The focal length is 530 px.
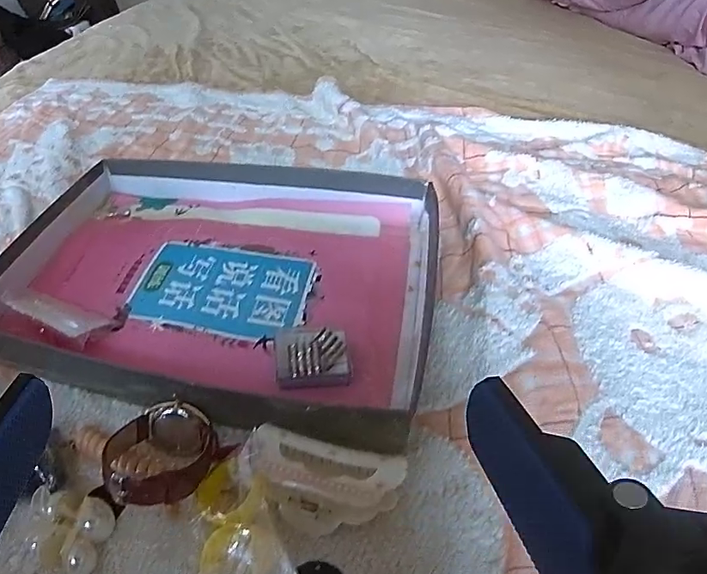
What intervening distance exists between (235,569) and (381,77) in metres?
0.681

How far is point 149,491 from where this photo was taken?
210 mm

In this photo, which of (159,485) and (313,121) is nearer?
(159,485)

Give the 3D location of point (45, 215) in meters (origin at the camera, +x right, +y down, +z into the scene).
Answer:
(-0.250, -0.056, 0.375)

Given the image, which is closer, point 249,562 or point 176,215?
point 249,562

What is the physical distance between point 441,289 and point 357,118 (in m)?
0.257

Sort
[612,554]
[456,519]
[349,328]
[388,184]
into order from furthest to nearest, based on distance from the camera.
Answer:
1. [388,184]
2. [349,328]
3. [456,519]
4. [612,554]

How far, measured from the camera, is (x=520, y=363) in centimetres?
31.1

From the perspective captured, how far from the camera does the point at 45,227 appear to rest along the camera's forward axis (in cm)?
37.5

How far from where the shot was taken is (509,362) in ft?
1.024

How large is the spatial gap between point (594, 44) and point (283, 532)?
1156mm

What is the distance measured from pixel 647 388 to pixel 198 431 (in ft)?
0.890

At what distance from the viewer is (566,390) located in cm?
29.3

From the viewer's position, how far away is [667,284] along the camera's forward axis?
36.3cm

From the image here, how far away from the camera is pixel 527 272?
1.263ft

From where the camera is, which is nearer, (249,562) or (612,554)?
(612,554)

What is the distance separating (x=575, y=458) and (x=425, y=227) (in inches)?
13.02

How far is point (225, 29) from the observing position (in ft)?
3.219

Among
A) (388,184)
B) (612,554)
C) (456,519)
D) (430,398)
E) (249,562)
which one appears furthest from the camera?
(388,184)

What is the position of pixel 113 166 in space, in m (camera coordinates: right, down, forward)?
(-0.223, -0.112, 0.448)

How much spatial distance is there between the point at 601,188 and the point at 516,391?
27.0 cm

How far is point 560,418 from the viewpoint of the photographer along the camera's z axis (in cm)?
27.8

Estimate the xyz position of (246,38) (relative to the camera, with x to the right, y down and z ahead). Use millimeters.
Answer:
(-196, -480, 924)
